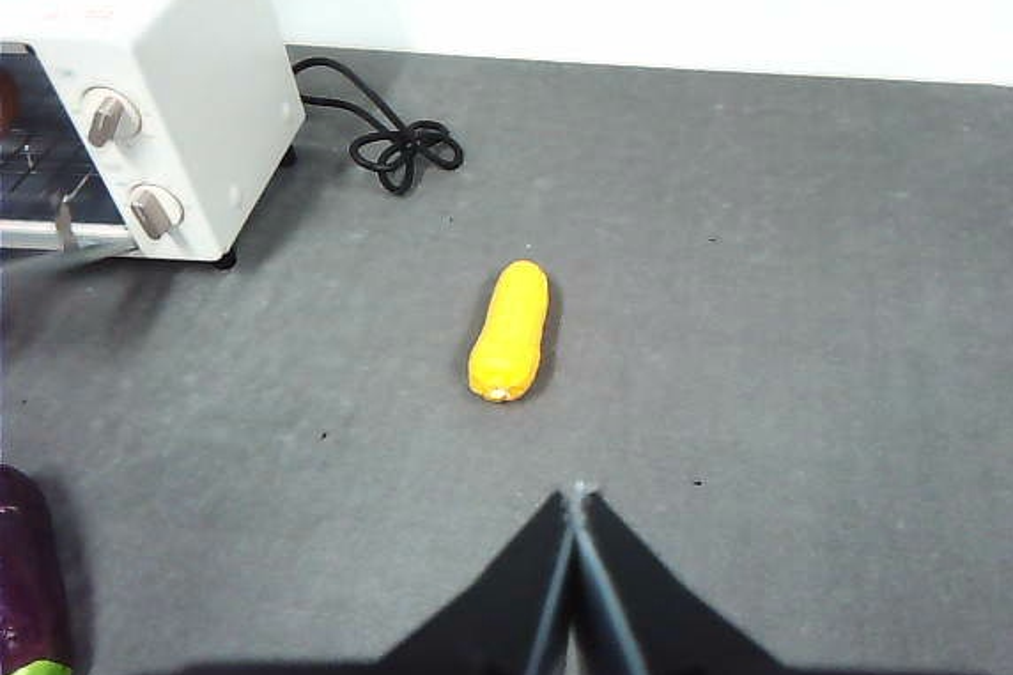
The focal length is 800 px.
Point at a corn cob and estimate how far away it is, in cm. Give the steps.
Location: (509, 332)
Opposite edges: (483, 321), (545, 344)
Size in pixels = sqrt((545 - 483)^2 + (344 - 321)^2) = 66 px
Actual size: about 4.5 cm
Distance from the camera = focal length * actual size / size in pixels = 800 * 4.5 / 66 = 54.5 cm
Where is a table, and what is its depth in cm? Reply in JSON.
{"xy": [850, 287], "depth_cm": 62.2}
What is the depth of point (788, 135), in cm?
76.7
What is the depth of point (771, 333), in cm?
59.0
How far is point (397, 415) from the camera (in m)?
0.536
